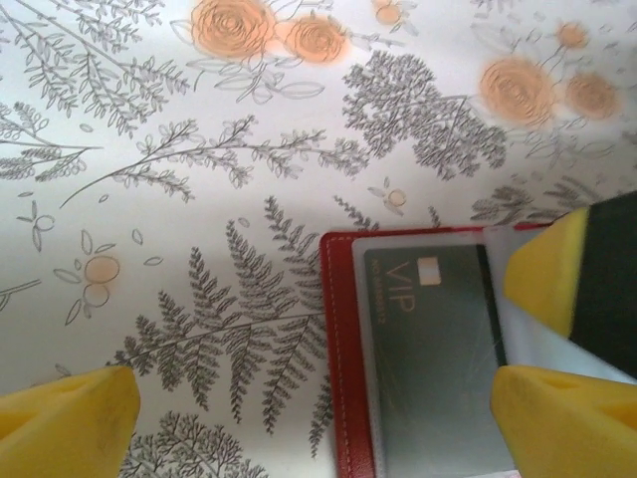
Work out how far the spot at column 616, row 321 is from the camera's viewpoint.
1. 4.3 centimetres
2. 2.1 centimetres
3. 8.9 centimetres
3
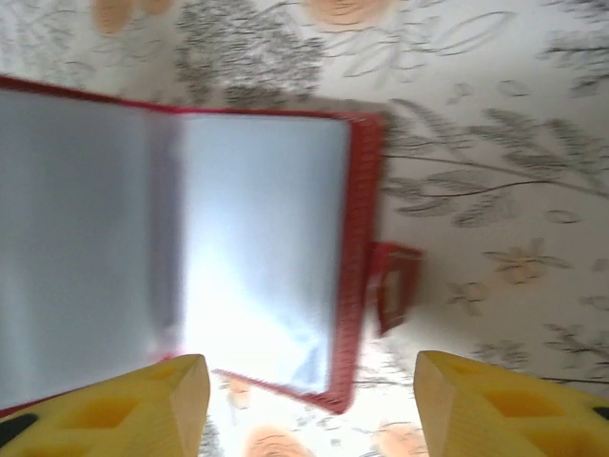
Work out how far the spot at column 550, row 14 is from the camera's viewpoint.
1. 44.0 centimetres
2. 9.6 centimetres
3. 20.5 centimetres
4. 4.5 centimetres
2
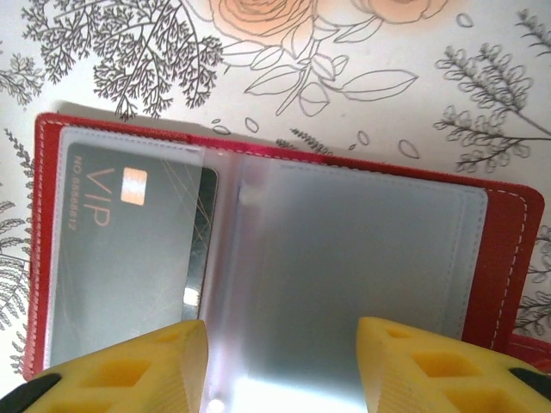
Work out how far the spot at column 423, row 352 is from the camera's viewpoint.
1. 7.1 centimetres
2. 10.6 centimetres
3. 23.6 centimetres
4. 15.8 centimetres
1
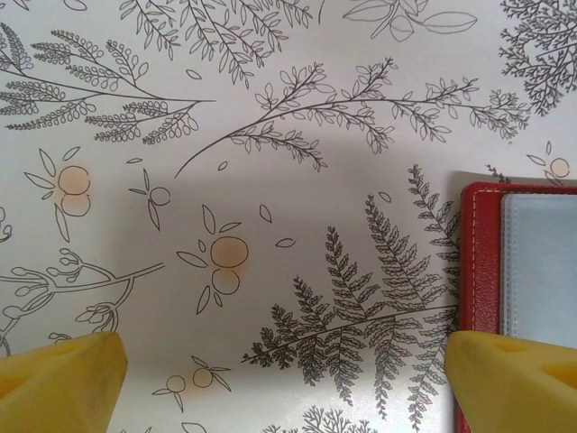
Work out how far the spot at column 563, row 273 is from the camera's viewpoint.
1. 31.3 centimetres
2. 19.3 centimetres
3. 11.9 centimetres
3
